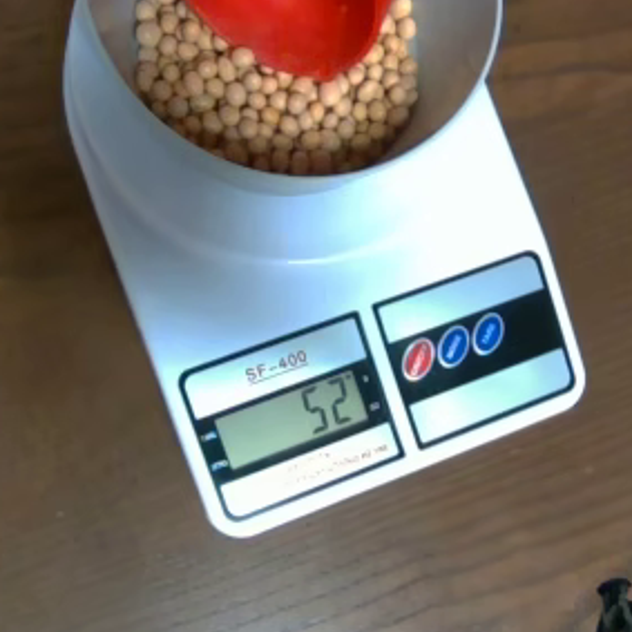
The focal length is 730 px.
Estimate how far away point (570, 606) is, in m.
0.285
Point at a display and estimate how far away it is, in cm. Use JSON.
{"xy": [316, 409], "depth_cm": 25.7}
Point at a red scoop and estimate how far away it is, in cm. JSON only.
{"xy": [304, 23], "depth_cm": 22.4}
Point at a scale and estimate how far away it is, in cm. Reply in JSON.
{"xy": [349, 307], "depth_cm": 25.8}
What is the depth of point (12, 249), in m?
0.263
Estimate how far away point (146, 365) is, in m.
0.267
